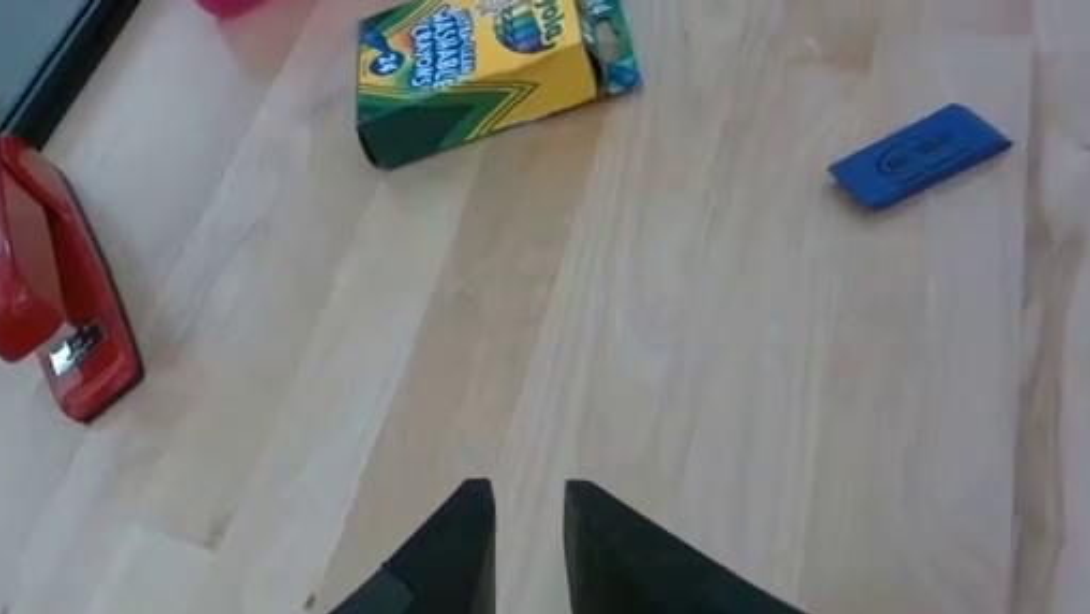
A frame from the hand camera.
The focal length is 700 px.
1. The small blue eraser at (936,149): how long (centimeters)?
4.8 cm
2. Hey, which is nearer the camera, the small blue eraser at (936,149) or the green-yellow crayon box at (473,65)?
The small blue eraser
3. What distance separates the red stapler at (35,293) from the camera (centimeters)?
26.9 cm
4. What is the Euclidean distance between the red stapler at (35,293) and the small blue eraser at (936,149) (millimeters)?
323 mm
